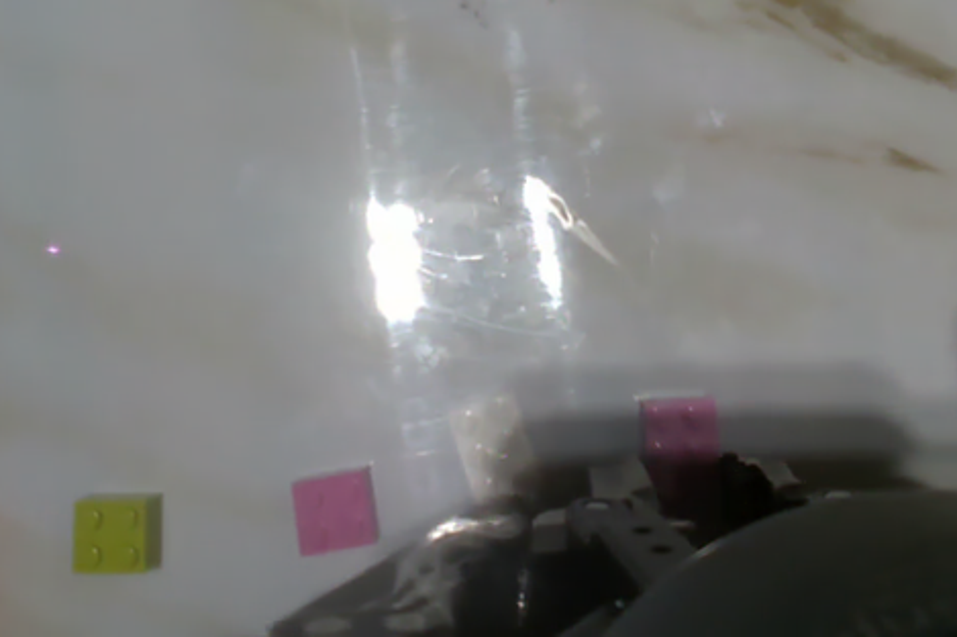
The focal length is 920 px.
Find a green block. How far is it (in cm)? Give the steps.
Location: (117, 517)
Endpoints: (118, 495), (118, 572)
Apparent size = 572 − 495 = 77 px
Real size ≈ 1.7 cm
Distance from the camera = focal length × real size / apparent size = 920 × 1.7 / 77 = 20.3 cm
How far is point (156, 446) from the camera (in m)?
0.215
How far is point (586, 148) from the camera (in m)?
0.221
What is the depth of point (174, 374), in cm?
21.6
